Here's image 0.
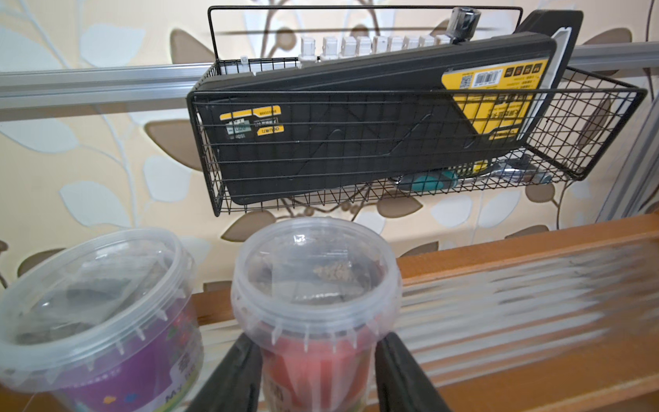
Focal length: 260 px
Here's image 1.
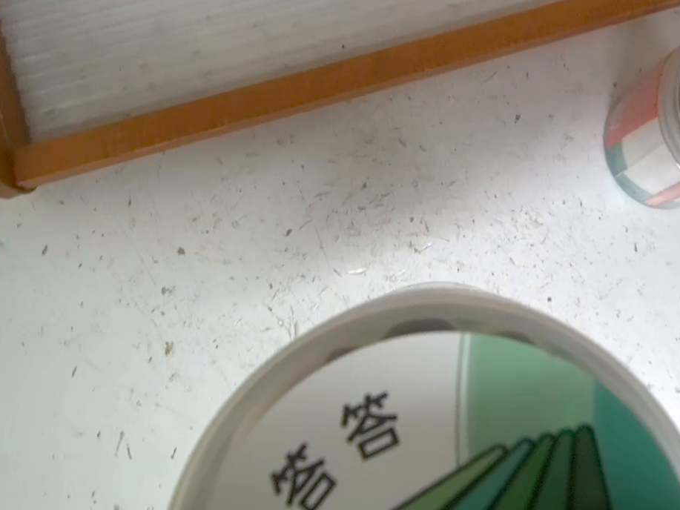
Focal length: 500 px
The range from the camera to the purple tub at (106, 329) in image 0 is 3.5 inches.
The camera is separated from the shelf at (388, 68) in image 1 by 11.7 inches.
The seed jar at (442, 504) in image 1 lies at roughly 2.6 inches from the camera.
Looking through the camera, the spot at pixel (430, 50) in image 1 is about 11.6 inches away.
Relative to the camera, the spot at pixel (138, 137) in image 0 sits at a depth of 12.3 inches.
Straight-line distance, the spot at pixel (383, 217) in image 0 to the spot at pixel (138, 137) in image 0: 14.6 inches.
